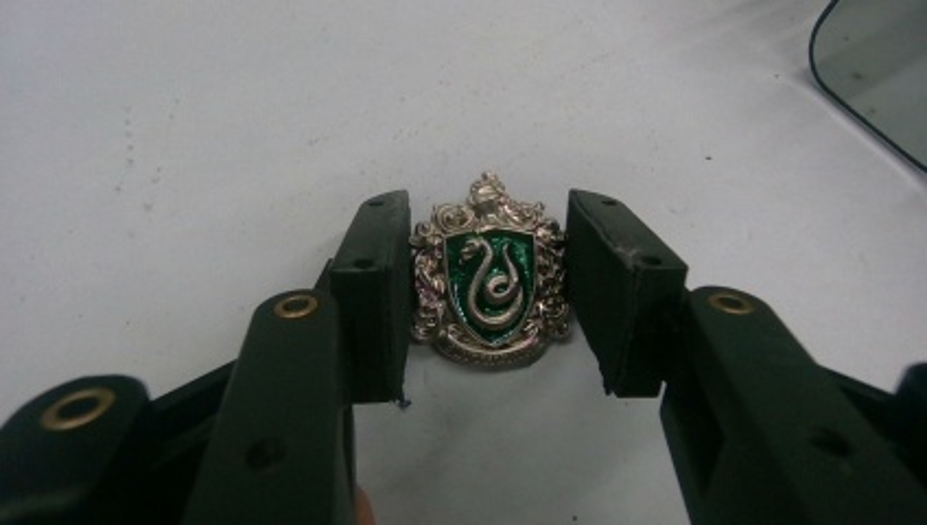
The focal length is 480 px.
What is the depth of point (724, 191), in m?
0.12
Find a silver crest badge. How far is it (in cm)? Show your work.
Pixel: (488, 246)
Edges: (487, 173), (491, 366)
Apparent size = √((491 − 487)² + (366 − 173)²) = 193 px
Real size ≈ 4.0 cm
Depth = focal length × real size / apparent size = 480 × 4.0 / 193 = 9.9 cm
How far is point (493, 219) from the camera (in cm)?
9.3
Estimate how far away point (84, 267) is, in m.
0.11
